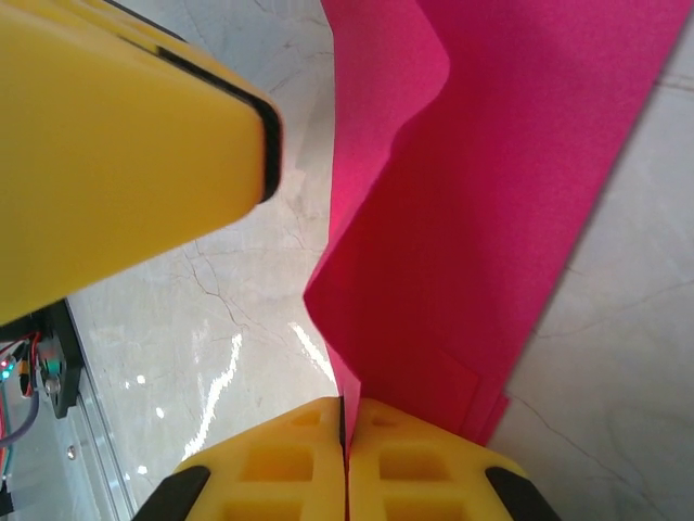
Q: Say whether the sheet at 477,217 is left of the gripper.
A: no
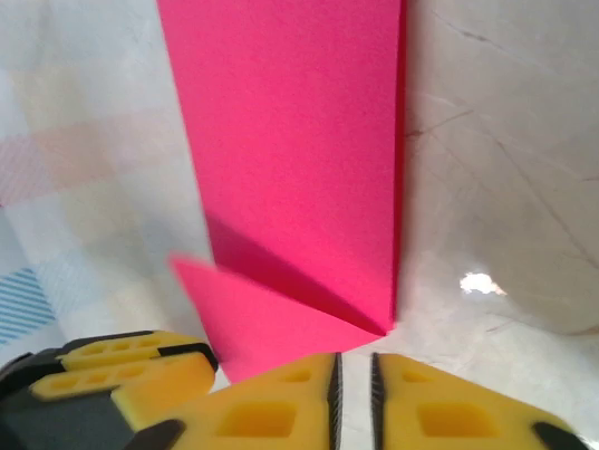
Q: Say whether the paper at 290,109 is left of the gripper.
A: yes
